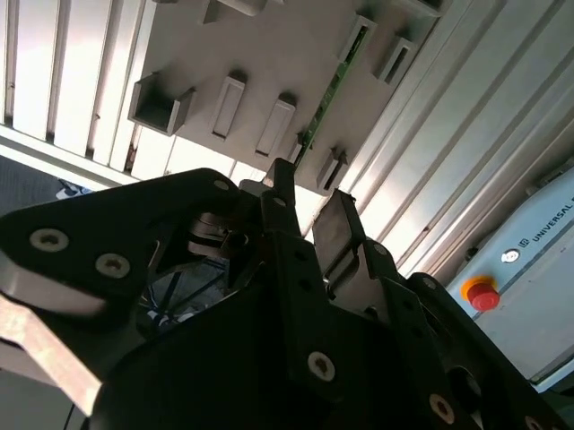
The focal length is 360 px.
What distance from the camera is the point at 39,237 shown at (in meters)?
0.068

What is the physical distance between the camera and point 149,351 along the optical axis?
61 millimetres

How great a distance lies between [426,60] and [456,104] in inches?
1.97

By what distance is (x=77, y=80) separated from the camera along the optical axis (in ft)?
1.055

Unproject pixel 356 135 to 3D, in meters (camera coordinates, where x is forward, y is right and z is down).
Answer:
(0.332, 0.066, -0.071)

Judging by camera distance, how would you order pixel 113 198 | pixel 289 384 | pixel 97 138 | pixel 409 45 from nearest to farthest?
pixel 289 384, pixel 113 198, pixel 409 45, pixel 97 138

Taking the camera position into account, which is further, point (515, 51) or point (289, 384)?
point (515, 51)

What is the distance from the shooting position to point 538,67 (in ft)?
0.980

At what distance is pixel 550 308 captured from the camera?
0.399m

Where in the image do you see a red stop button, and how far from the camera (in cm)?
(479, 292), 35.9 cm

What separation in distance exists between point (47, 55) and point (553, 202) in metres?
0.475

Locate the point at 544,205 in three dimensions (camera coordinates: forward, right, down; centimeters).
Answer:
(32.5, 23.9, -0.6)

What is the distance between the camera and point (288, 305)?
76 mm

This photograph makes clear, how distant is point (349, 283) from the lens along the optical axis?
0.121m

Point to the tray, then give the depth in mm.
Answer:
(270,53), 296 mm

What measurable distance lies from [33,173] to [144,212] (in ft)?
4.973

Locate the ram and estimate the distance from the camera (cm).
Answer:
(334,84), 30.5 cm

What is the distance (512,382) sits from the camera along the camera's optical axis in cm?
9.0

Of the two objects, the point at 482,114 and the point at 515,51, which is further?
the point at 482,114

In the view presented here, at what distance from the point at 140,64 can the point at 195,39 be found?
0.058 m
